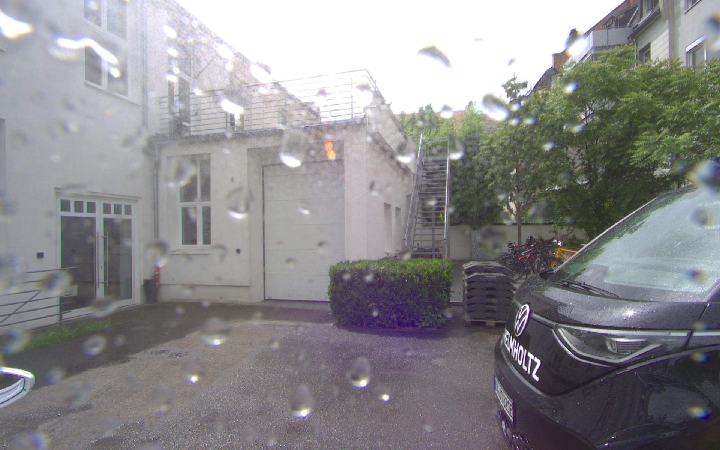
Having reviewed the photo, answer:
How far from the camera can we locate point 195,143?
933cm

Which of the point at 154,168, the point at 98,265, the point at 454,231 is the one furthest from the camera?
the point at 454,231

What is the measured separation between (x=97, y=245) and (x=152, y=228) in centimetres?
143

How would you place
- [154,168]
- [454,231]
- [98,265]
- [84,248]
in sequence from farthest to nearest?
[454,231] > [84,248] > [154,168] > [98,265]

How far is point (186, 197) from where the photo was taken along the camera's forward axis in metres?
10.3

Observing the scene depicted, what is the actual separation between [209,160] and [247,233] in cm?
262

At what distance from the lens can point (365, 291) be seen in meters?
5.96

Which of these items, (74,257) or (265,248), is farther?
(74,257)

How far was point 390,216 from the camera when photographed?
1092cm

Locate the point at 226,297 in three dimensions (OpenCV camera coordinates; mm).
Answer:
(-3314, 1552, 9083)

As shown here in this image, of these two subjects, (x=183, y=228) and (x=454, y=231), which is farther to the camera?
(x=454, y=231)

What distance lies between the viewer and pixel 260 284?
30.8 ft

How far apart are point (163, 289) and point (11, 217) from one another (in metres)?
3.63

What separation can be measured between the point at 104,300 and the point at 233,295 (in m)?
2.80

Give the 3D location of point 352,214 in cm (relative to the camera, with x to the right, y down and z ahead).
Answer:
(-17, -37, 819)

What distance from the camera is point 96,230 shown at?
32.8 feet

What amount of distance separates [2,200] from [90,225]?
140 inches

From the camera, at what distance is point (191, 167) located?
1033 centimetres

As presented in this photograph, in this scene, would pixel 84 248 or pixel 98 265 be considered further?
pixel 84 248

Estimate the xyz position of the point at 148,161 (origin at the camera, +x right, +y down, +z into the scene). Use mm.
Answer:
(-5472, -1757, 9511)

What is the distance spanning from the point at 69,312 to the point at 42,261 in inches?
48.9

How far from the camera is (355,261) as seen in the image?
7221 mm

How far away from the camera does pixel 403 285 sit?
5.86 meters
